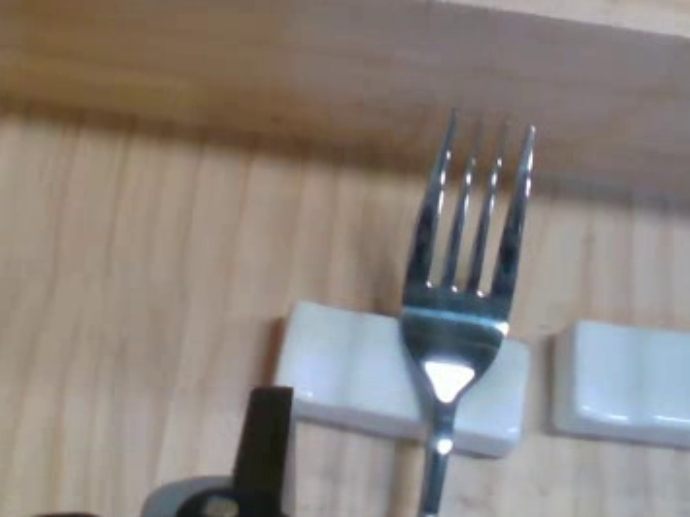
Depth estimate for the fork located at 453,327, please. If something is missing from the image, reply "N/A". The fork located at 453,327 has a depth from the camera of 13.9 inches.
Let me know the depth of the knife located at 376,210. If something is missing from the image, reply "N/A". N/A
